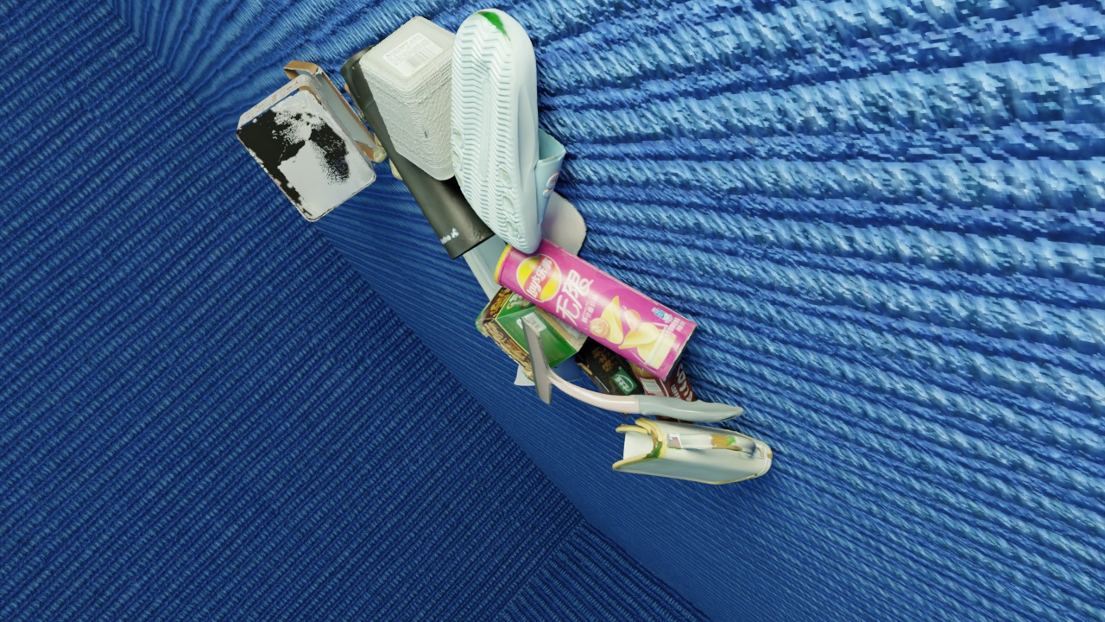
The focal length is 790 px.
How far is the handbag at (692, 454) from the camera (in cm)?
91.9
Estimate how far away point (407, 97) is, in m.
0.716
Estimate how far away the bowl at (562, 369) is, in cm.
133.2
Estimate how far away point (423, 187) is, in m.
0.864
